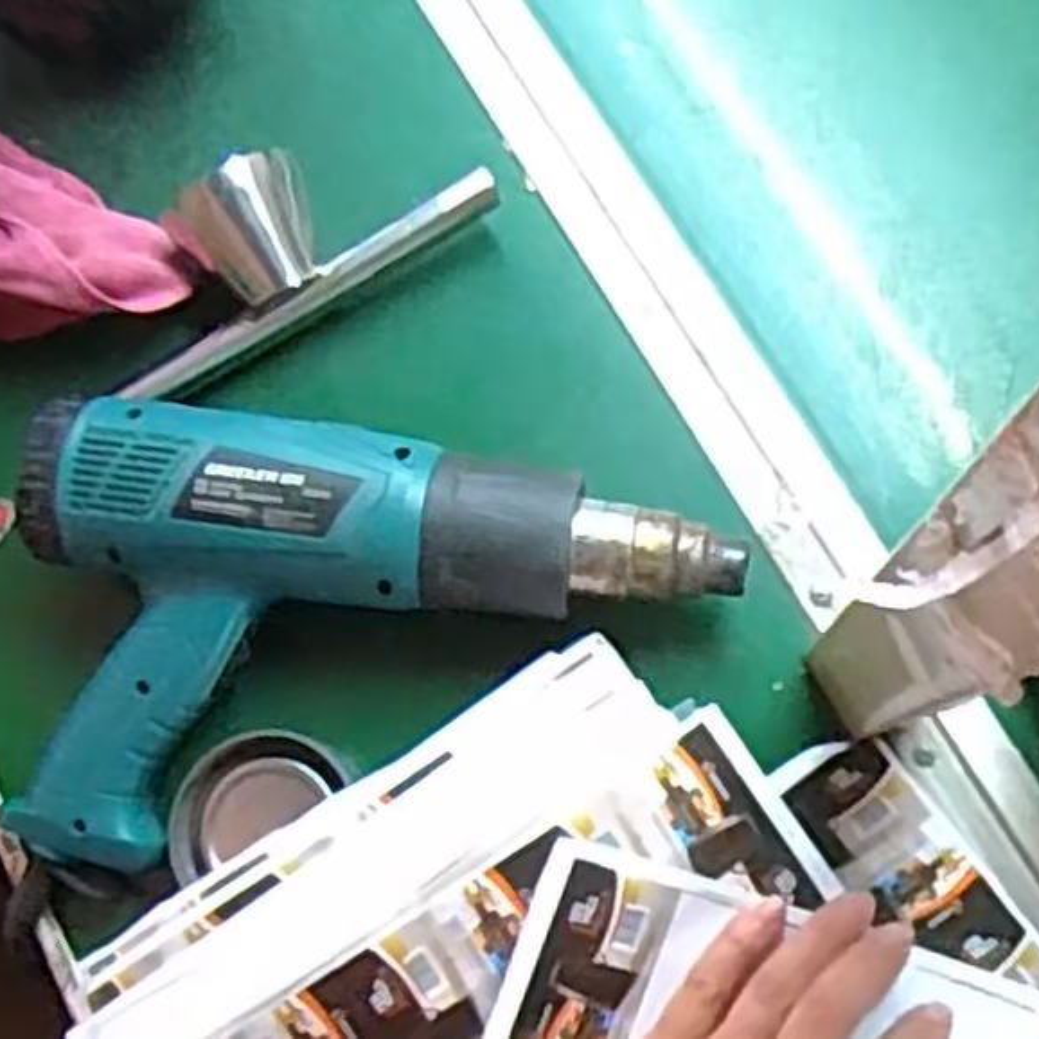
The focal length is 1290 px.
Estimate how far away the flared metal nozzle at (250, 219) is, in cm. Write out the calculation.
Edges: (209, 170), (297, 289)
Actual size: about 6.4 cm
Size in the image = sqrt((297 - 209)^2 + (289 - 170)^2) = 148 px
Distance from the camera = focal length * actual size / size in the image = 1290 * 6.4 / 148 = 55.8 cm
